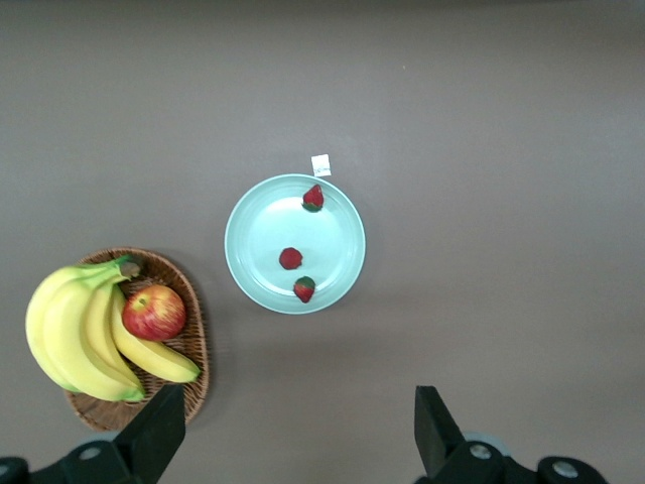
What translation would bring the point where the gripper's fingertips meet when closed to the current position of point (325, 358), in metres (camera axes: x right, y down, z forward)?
(0.009, 0.107, 0.425)

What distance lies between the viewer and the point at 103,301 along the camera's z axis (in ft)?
1.632

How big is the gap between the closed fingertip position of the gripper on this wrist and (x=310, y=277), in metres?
0.410

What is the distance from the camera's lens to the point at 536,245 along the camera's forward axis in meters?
0.592

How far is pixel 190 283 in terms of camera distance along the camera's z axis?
0.539 meters

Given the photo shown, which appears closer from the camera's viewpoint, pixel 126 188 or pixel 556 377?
pixel 126 188

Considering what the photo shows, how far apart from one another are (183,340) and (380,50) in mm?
507

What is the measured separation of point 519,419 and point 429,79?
1.774ft

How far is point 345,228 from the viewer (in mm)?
571

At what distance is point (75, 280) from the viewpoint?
0.466 meters

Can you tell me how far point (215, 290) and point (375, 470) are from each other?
37.2 cm

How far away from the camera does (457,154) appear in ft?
1.897

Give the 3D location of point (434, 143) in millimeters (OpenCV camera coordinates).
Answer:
(161, -152, 576)

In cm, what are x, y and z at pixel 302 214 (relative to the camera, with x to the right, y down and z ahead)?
(-3.3, -4.7, 57.0)

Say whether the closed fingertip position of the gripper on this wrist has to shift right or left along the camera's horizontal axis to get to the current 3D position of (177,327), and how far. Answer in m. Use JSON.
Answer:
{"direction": "left", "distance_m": 0.190}

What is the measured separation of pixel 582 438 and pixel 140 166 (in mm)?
795

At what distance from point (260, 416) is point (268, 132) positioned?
0.424 metres

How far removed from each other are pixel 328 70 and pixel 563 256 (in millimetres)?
453

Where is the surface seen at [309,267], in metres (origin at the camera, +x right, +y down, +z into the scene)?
(-0.023, 0.031, 0.573)

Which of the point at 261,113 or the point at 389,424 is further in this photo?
the point at 389,424

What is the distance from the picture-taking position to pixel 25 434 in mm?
575

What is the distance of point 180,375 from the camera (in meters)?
0.533

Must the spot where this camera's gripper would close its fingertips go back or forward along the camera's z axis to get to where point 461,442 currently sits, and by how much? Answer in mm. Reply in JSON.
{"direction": "back", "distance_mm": 51}

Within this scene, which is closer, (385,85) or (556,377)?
(385,85)

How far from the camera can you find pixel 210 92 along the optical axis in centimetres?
55.7
